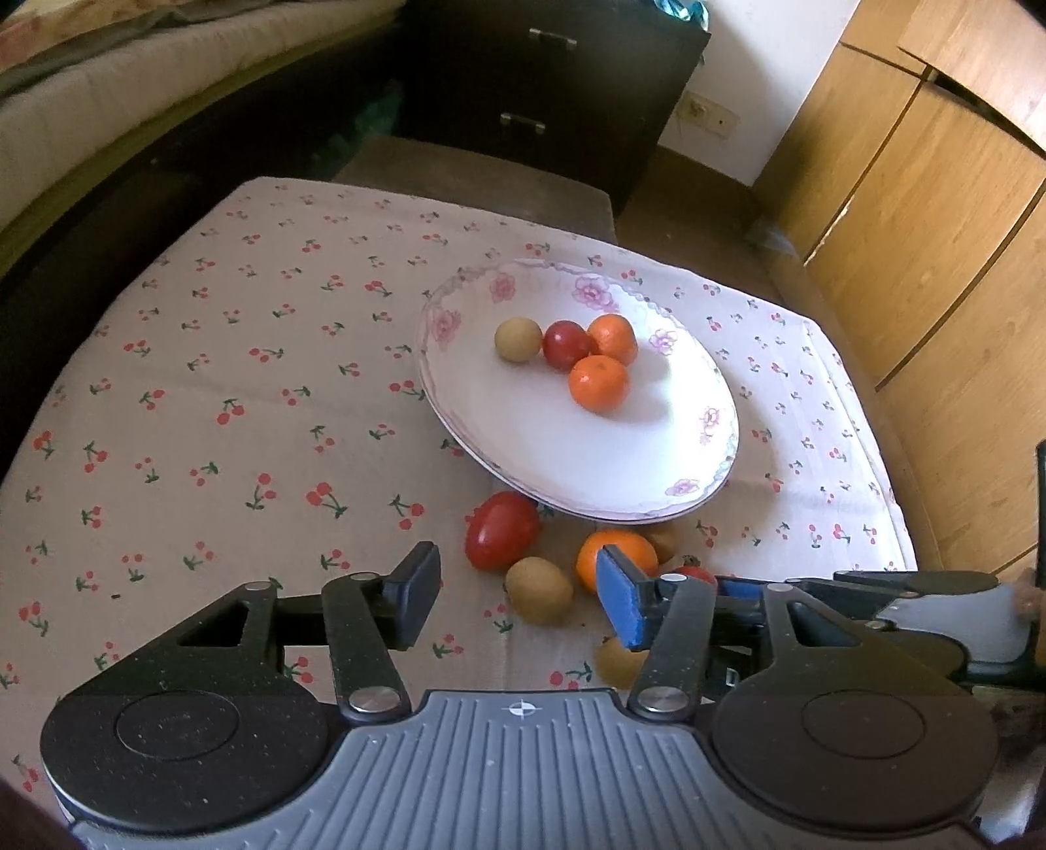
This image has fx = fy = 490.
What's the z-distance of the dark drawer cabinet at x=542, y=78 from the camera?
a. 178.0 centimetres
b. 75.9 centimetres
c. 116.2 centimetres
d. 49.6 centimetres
b
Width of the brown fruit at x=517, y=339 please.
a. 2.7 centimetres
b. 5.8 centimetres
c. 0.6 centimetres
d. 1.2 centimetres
a
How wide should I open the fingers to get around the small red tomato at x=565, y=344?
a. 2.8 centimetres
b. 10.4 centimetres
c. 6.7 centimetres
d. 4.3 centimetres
a
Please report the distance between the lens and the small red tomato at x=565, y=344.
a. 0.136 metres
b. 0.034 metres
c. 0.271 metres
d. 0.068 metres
c
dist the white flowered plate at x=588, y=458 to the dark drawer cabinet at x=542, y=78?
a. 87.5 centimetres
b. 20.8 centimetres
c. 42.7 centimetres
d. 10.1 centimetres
a
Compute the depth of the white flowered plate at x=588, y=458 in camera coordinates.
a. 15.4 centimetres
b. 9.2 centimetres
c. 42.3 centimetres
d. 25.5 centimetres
d
